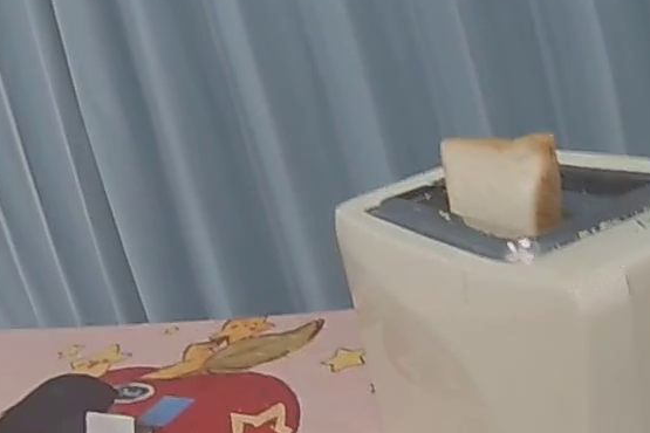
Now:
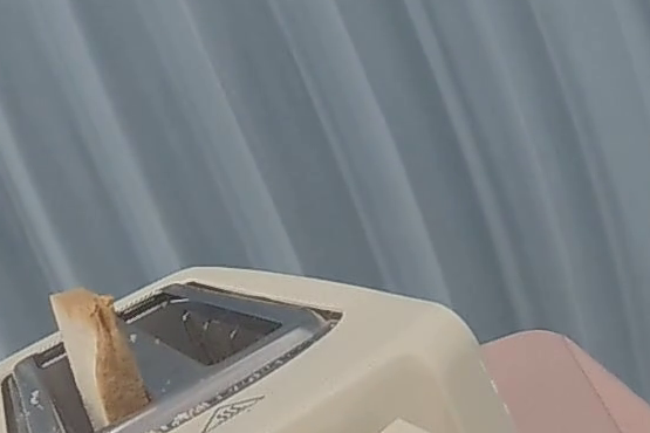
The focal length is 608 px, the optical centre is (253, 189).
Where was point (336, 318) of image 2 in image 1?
out of view
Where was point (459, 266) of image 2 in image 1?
out of view
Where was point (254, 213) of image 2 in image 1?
[469, 128]
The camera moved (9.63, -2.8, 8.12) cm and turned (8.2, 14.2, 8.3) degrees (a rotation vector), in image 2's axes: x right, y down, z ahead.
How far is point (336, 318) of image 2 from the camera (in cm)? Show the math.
Same point in image 1: out of view, so can't triangulate
Depth ≈ 15.9 cm
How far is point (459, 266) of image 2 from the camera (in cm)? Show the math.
Same point in image 1: out of view, so can't triangulate
Depth ≈ 90.8 cm
